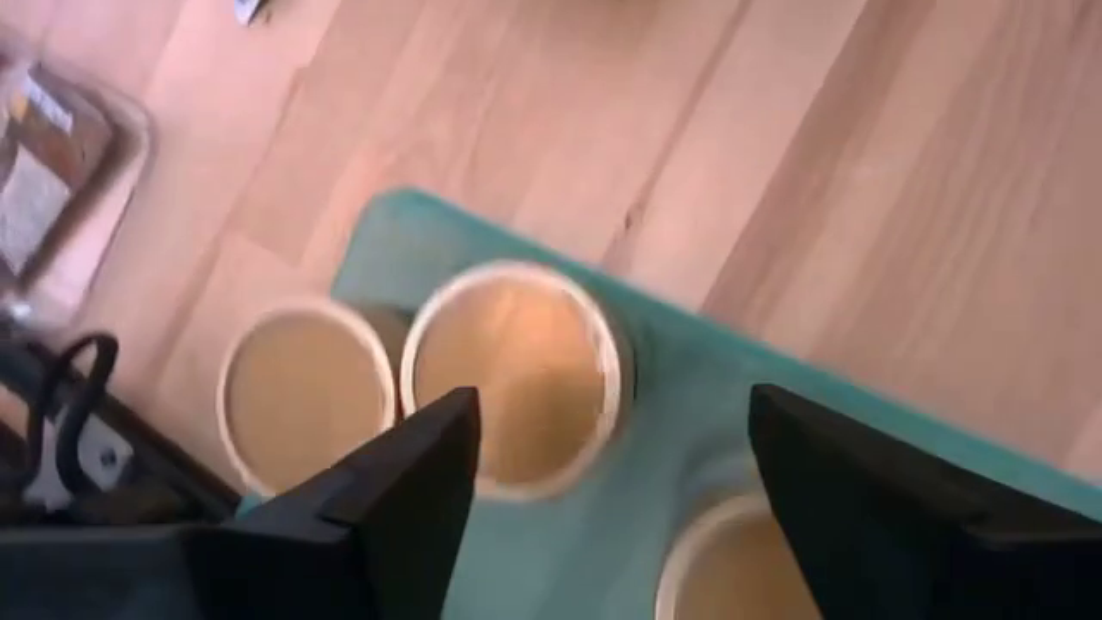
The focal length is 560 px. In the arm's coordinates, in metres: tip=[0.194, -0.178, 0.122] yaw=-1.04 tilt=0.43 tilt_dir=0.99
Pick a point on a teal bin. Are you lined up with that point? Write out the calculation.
Teal bin: pixel (689, 414)
Going straight down, the gripper lands at: (619, 399)
Error right in the picture ≈ 0.019 m
Error up in the picture ≈ -0.018 m
Picture right, in the arm's axes = (cos(yaw), sin(yaw)) = (cos(-1.04), sin(-1.04)) = (0.506, -0.862)
Picture up, in the arm's axes = (-sin(yaw), cos(yaw)) = (0.862, 0.506)
Move = error right * picture right + error up * picture up = 0.019 * (0.506, -0.862) + (-0.018) * (0.862, 0.506) = (-0.006, -0.025) m
Target = tip + move = (0.194, -0.178) + (-0.006, -0.025) = (0.188, -0.203) m
Distance to move = sqrt((-0.006)^2 + (-0.025)^2) = 0.026 m
Lined up (within 0.02 m)? 0.026 >= 0.02, so no
